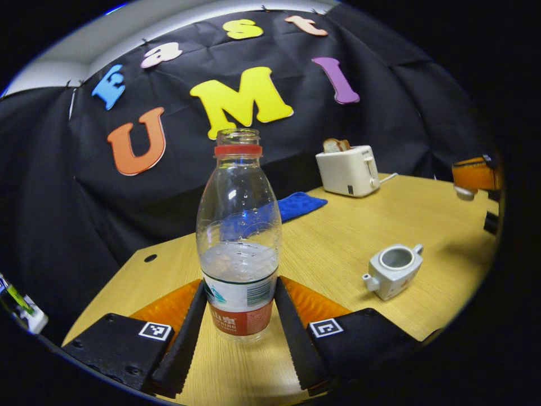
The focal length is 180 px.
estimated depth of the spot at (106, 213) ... 532 mm
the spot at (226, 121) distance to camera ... 560 mm
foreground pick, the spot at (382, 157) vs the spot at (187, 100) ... The spot at (187, 100)
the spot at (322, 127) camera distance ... 592 mm
